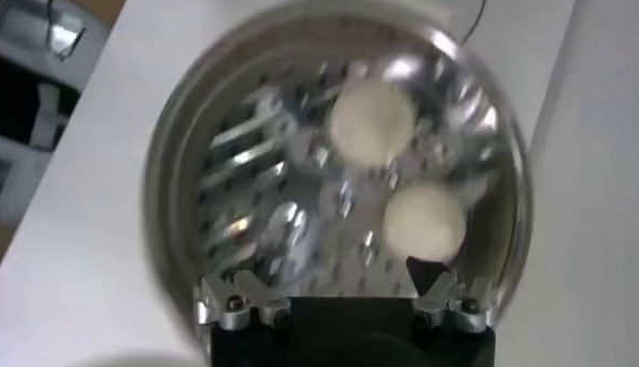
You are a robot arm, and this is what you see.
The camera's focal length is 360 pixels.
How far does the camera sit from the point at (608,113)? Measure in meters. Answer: 0.577 meters
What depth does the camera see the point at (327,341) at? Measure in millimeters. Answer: 138 millimeters
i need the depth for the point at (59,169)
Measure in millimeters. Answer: 417 millimeters
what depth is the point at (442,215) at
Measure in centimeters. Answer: 30.8 centimeters
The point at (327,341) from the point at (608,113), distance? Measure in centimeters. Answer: 66.6 centimeters
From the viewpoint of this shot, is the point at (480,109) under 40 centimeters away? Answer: Yes
